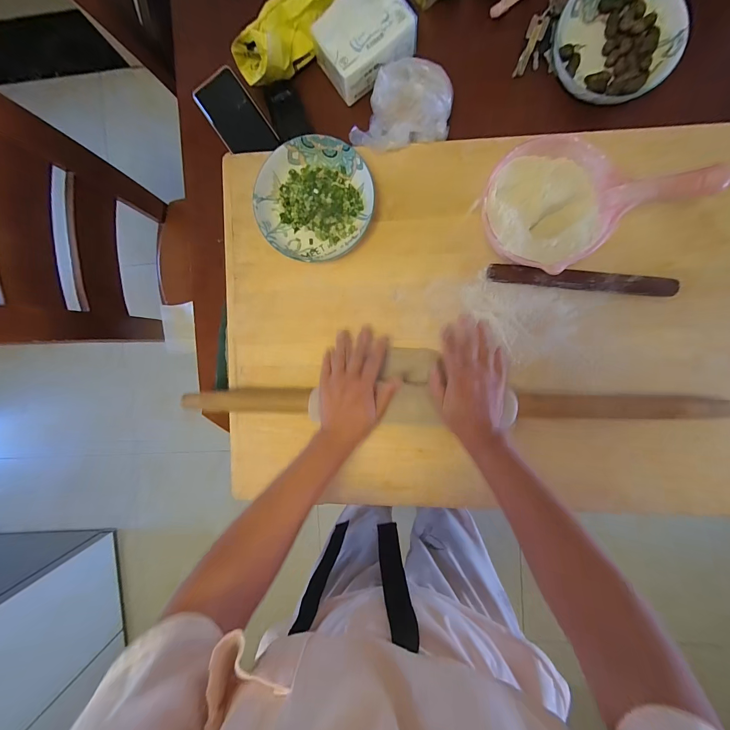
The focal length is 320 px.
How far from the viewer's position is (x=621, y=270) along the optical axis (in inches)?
19.33

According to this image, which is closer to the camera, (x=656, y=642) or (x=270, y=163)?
(x=656, y=642)

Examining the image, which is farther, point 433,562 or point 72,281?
point 72,281

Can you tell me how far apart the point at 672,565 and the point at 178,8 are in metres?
2.30

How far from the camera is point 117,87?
1.33 metres

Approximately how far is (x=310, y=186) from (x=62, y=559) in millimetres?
1521

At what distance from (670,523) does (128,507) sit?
2303mm

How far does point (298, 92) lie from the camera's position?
0.53 metres

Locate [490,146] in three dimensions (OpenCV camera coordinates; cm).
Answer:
(18.1, -31.4, 46.6)

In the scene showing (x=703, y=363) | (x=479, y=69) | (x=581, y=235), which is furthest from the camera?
(x=479, y=69)

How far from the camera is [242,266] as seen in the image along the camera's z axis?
510 millimetres

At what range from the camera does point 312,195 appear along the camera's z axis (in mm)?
469

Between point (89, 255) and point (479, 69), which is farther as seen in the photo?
point (89, 255)

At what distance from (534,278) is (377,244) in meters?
0.23

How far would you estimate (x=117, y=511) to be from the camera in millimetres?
1375

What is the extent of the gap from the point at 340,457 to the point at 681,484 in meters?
0.50

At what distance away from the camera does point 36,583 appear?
1.03m

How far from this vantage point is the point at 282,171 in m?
0.49

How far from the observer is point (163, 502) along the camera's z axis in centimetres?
146.4

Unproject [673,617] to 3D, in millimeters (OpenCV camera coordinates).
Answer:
(1268, 1038, 1332)

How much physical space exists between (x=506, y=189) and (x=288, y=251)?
31.2 cm

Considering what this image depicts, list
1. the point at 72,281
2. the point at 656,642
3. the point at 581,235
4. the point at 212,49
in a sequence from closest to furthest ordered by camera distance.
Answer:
the point at 656,642
the point at 581,235
the point at 212,49
the point at 72,281

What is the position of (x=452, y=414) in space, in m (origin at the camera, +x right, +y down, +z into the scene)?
(0.114, 0.065, 0.420)
